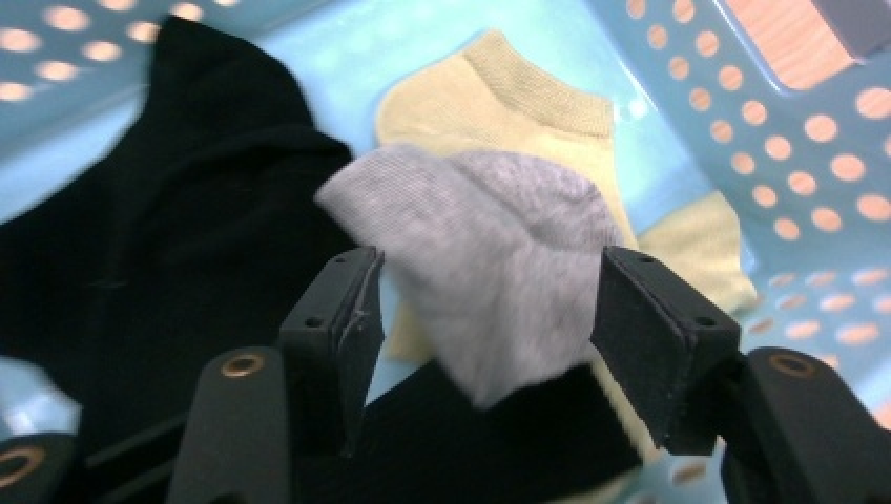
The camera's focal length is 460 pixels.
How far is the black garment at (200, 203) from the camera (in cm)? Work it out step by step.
True span ≈ 12.0 cm
Endpoints: (53, 378), (297, 89)
Apparent span = √((297 - 53)² + (378 - 89)²) = 378 px
Distance = focal length · true span / apparent span = 460 · 12.0 / 378 = 14.6 cm
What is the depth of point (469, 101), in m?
0.181
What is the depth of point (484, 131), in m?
0.180
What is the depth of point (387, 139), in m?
0.173
